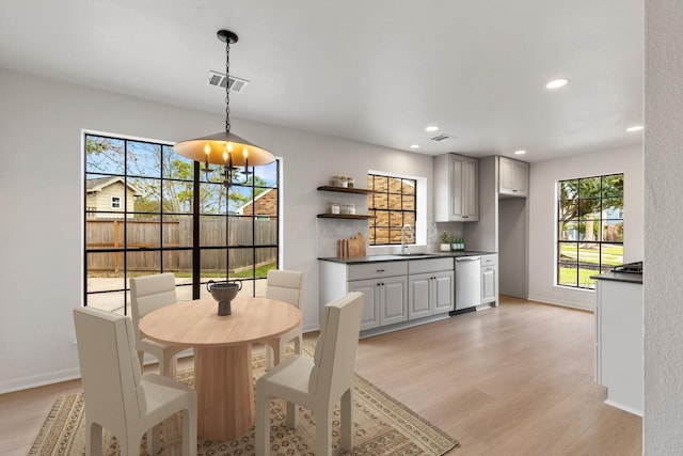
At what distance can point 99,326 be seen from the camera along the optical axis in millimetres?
1396

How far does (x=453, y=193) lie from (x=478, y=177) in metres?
0.72

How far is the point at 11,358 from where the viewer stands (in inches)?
103

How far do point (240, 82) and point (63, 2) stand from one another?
3.83 feet

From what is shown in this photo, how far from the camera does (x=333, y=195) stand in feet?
14.2

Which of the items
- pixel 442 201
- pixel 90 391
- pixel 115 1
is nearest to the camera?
pixel 90 391

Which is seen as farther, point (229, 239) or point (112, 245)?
point (229, 239)

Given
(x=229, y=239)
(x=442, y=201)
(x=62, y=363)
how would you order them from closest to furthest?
(x=62, y=363)
(x=229, y=239)
(x=442, y=201)

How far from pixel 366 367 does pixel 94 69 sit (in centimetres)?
334

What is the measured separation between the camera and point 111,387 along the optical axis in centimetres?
142

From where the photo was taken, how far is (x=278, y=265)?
3971mm

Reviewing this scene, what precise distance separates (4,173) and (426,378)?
377cm

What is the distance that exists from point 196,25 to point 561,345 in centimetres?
445

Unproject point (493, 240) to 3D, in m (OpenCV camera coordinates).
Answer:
(2.49, 0.21, 5.41)

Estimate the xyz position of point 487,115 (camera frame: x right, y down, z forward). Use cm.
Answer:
(157, -121, 356)

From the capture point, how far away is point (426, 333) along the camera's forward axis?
4031 mm

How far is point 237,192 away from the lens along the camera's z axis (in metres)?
3.78

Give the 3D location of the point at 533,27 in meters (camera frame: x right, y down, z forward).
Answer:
(1.17, -1.22, 2.02)

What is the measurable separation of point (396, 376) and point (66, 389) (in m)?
2.68

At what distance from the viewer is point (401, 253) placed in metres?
5.03

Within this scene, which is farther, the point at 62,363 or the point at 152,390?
the point at 62,363

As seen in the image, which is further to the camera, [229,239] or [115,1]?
[229,239]

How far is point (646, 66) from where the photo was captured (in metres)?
0.61
